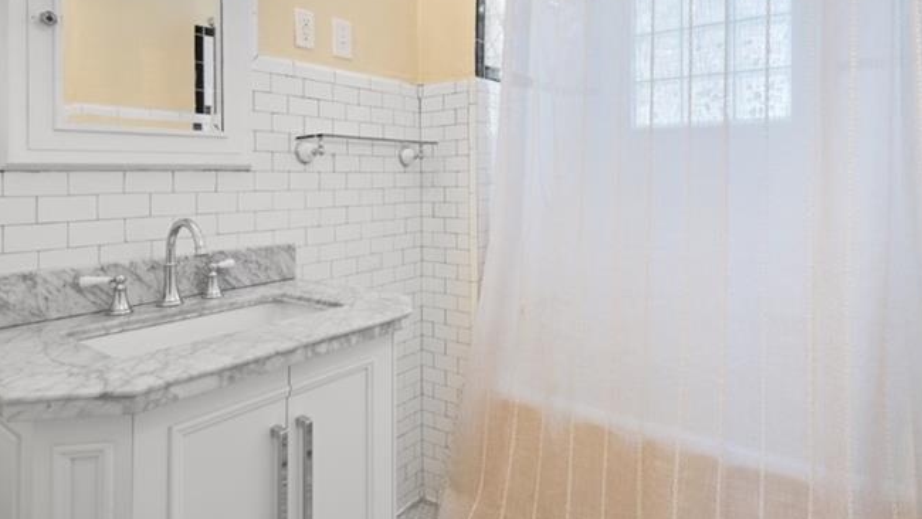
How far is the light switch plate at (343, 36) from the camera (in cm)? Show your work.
Edges: (342, 18), (342, 58)
Actual size ≈ 12.5 cm
Size in the image = 58 − 18 = 40 px
Focal length ≈ 560 px
Distance = focal length × actual size ÷ size in the image = 560 × 12.5 ÷ 40 = 175.0 cm
